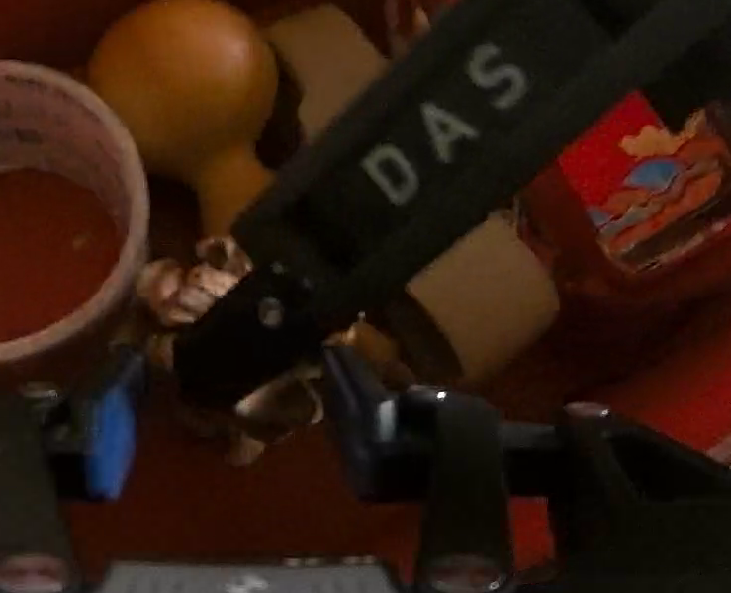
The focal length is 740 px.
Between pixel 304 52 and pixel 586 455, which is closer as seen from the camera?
pixel 586 455

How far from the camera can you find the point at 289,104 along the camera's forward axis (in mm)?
218

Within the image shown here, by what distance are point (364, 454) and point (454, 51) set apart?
0.061 m

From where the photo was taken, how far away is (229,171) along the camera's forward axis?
20.5 cm

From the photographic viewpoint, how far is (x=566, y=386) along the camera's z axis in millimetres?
239

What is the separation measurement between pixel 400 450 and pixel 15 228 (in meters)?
0.163

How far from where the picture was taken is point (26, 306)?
8.18 inches

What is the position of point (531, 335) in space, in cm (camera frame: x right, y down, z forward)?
(5.1, 1.3, 22.3)

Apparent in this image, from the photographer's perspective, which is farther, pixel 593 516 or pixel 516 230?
pixel 516 230

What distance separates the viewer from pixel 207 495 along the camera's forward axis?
0.207 meters

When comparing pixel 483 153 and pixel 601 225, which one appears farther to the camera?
pixel 601 225

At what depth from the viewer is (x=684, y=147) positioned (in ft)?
0.808

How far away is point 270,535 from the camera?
0.686 ft

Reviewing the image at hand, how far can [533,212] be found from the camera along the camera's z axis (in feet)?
0.772

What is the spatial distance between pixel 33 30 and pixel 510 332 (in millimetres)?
169

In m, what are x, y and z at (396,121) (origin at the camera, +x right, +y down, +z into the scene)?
(0.003, -0.016, 0.068)

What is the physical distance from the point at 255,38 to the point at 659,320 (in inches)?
5.98
